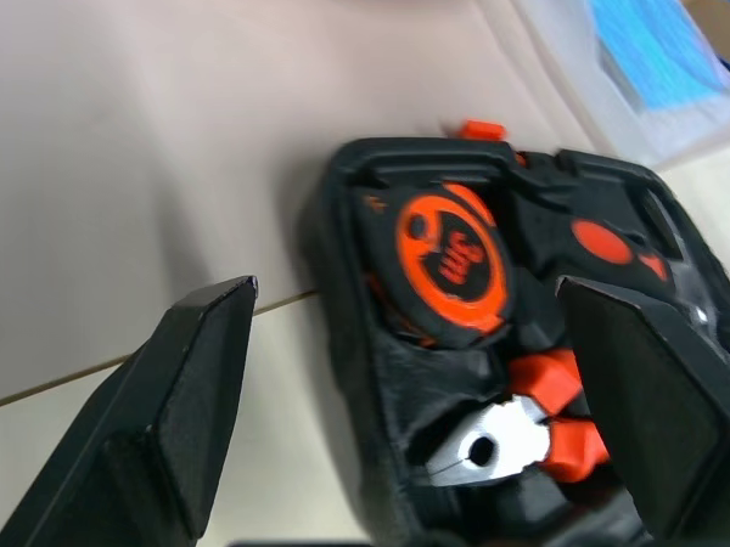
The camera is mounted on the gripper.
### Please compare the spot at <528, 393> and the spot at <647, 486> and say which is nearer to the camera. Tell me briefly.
That's the spot at <647, 486>.

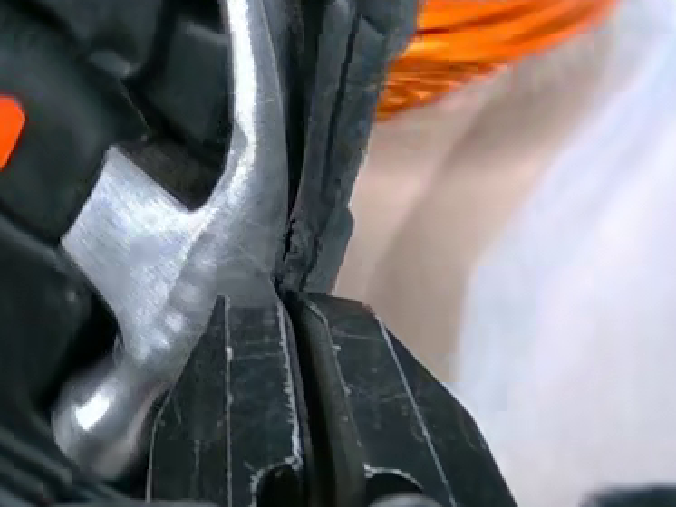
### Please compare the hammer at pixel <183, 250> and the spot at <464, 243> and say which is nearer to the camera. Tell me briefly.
That's the hammer at pixel <183, 250>.

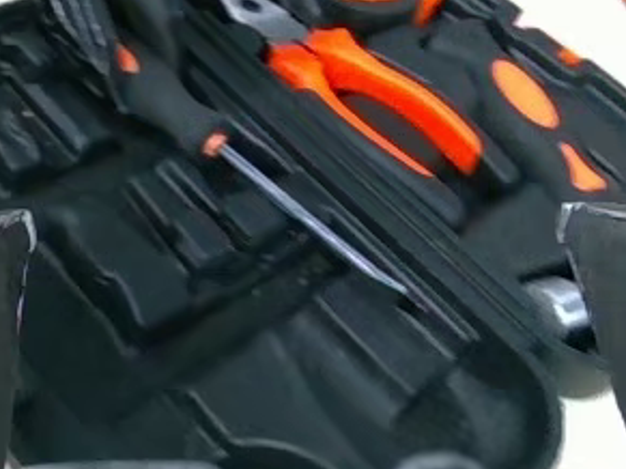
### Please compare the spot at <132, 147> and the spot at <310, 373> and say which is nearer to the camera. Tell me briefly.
That's the spot at <310, 373>.

